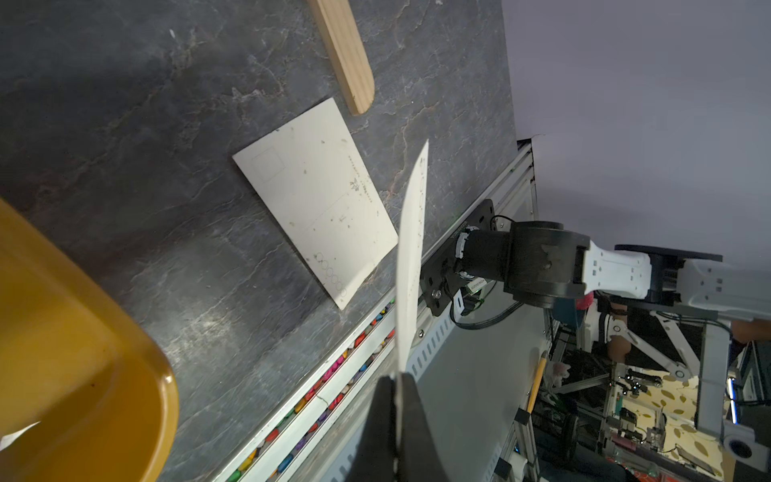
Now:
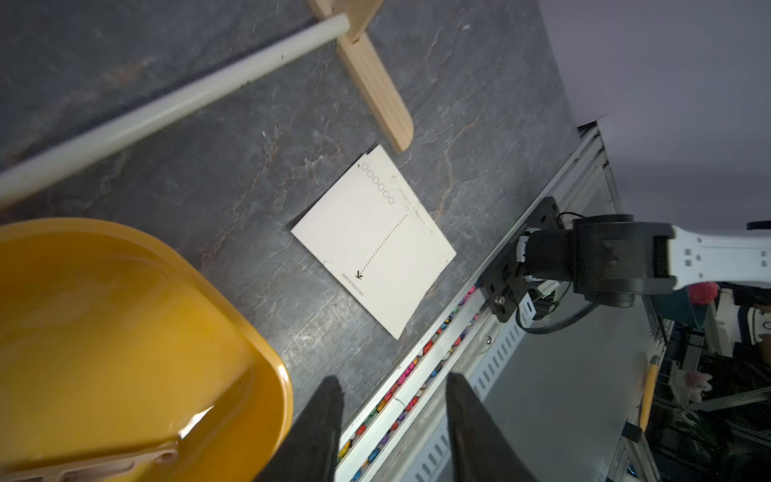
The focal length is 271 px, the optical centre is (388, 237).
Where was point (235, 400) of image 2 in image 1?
[80, 410]
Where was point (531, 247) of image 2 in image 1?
[470, 244]
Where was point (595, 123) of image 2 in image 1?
[530, 140]
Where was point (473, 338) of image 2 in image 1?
[406, 331]
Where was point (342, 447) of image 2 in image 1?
[246, 458]
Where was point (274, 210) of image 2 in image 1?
[178, 146]
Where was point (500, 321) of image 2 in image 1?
[433, 314]
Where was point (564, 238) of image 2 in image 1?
[501, 239]
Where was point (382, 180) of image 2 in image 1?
[330, 142]
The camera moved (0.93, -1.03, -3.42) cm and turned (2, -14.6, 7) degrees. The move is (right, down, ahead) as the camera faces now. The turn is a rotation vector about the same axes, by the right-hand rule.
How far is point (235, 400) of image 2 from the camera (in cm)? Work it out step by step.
In image 1: (80, 410)
Lens distortion: small, but non-square pixels can throw off triangulation
Depth by eye ~ 19.6 cm
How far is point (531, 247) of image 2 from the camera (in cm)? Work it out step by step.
In image 1: (470, 244)
Lens distortion: small
Without the rotation = (470, 244) rotated by (-2, 14.6, -7) degrees = (555, 239)
Parallax in x = 555 - 531 = 24 px
Pixels from centre = 555 - 388 = 167 px
Depth = (focal length * move right - pixels from centre * move ahead) / parallax = (271 * 0.93 - 167 * (-3.42)) / 24 = (252.03 - (-571.14)) / 24 = 823.17 / 24 = 34.3 cm
